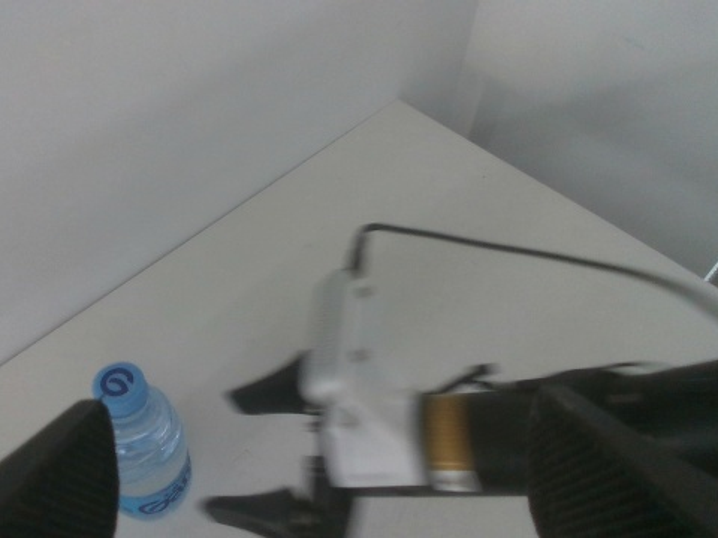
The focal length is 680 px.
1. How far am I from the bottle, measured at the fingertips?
Something like 13.1 inches.
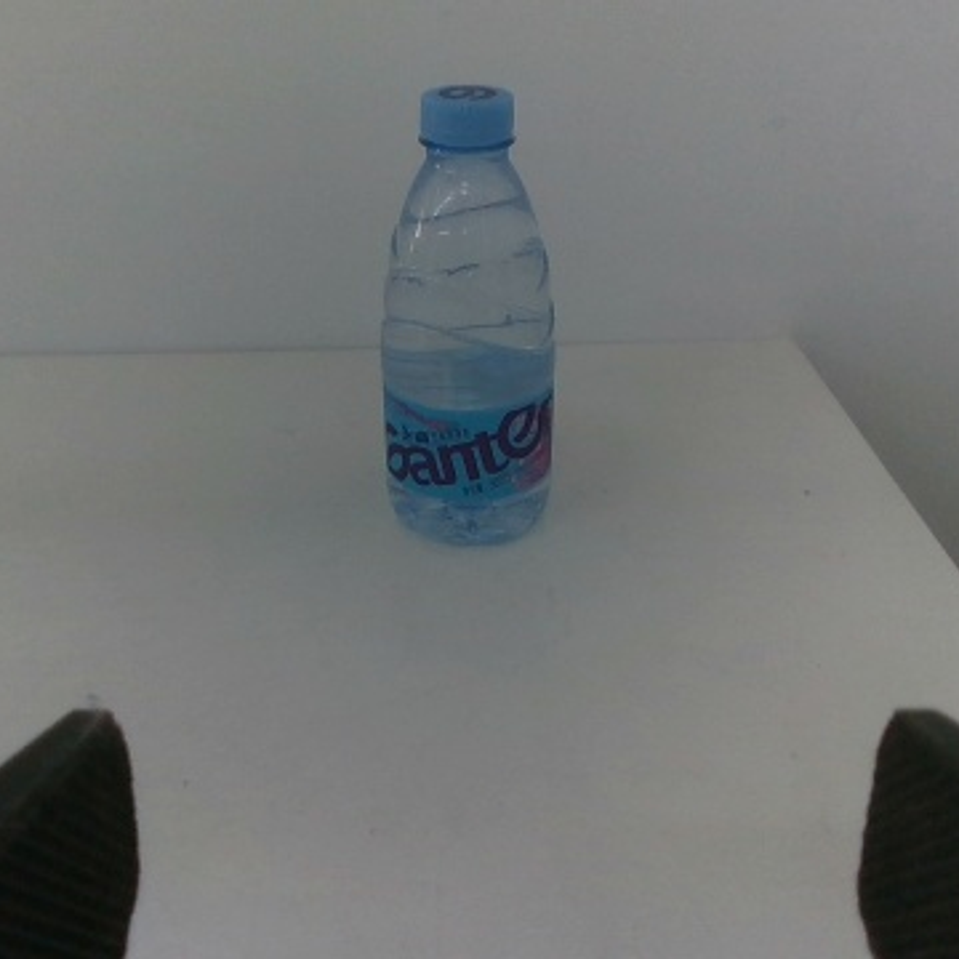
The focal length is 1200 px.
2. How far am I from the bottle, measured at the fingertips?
Something like 12.2 inches.
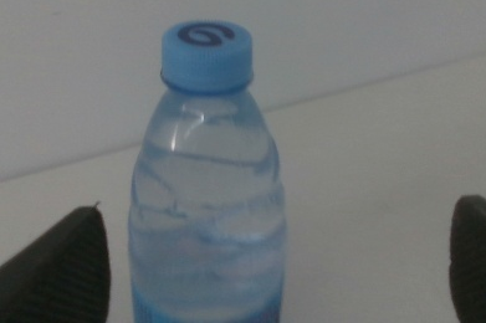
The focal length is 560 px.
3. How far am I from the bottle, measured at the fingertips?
Something like 4.3 inches.
